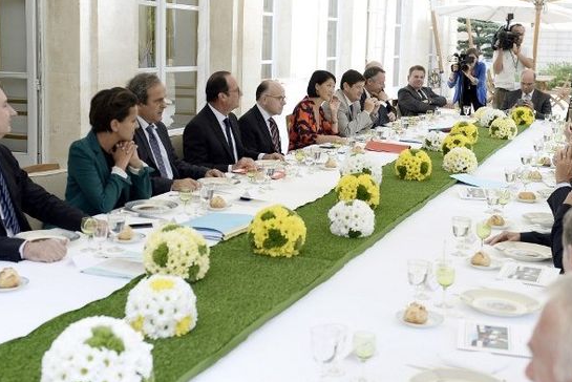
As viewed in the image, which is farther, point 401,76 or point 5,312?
point 401,76

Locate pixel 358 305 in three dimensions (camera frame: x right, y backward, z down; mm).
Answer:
(225, -2484, 357)

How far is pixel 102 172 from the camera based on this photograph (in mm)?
3931

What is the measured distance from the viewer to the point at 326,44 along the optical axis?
12.7m

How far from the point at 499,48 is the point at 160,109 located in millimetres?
7365

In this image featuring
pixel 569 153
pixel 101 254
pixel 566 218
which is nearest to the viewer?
pixel 566 218

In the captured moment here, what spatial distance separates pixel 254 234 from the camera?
2.93 m

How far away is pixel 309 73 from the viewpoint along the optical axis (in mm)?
11771

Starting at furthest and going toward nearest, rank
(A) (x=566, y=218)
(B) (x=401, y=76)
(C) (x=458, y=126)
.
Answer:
1. (B) (x=401, y=76)
2. (C) (x=458, y=126)
3. (A) (x=566, y=218)

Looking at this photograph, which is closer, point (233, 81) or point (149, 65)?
point (233, 81)

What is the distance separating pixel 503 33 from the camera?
11.1m

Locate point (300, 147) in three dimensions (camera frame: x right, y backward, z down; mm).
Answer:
(121, -6573, -357)

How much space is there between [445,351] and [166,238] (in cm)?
94

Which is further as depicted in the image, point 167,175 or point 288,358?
point 167,175

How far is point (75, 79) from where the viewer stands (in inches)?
251

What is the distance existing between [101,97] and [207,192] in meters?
0.74

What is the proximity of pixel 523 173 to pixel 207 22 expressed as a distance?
4972 mm

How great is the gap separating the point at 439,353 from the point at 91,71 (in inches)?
197

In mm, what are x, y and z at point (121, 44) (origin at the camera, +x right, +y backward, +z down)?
(-1391, -6780, -1236)

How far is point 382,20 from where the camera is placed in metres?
15.0

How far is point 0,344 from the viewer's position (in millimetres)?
2040

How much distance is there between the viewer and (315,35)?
11.9 m

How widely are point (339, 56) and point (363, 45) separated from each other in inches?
37.8
